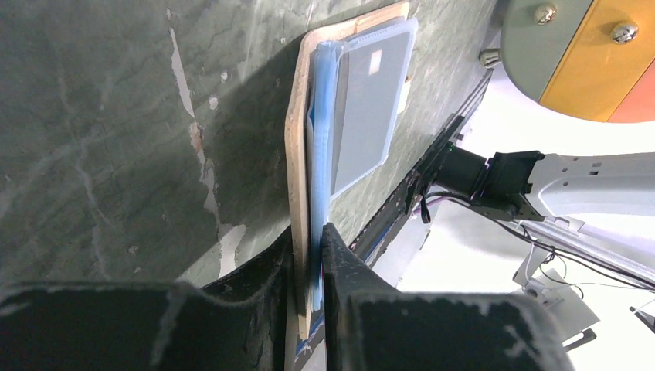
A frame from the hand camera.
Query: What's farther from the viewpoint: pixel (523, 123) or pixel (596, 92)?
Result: pixel (523, 123)
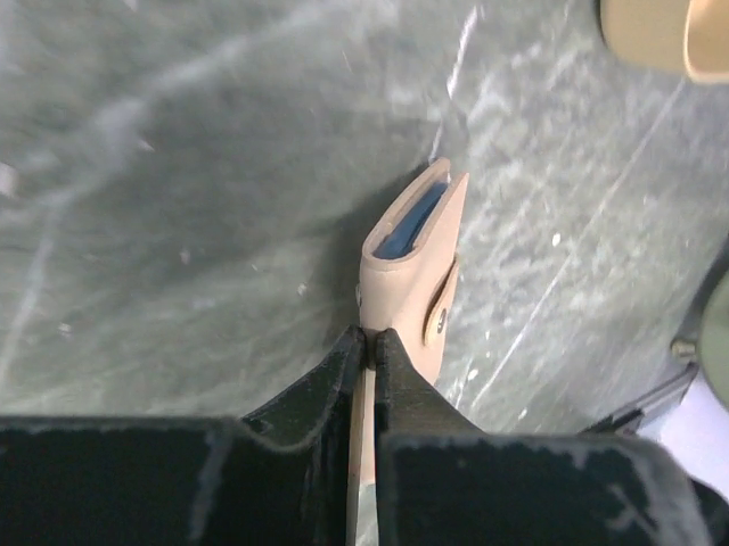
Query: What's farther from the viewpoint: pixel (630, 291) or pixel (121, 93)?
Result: pixel (630, 291)
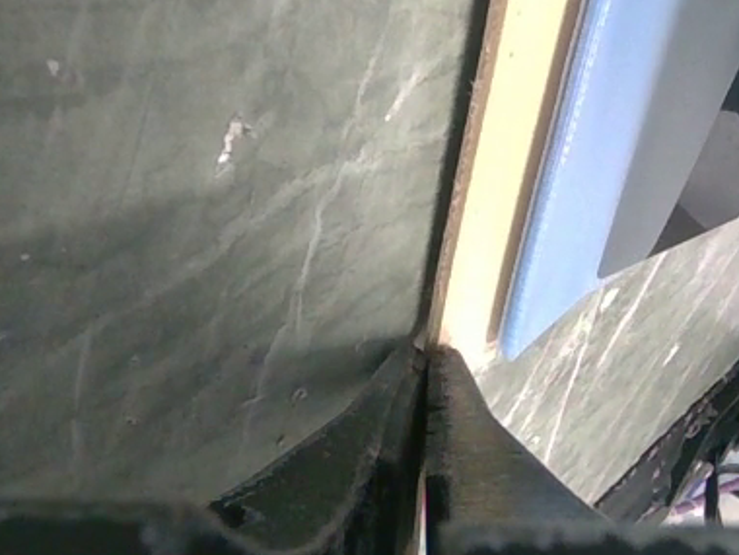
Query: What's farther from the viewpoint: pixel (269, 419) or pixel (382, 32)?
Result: pixel (269, 419)
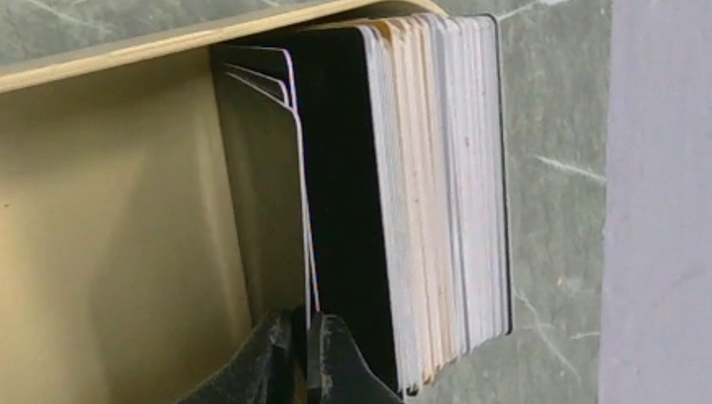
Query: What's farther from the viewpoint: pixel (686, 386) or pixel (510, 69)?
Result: pixel (686, 386)
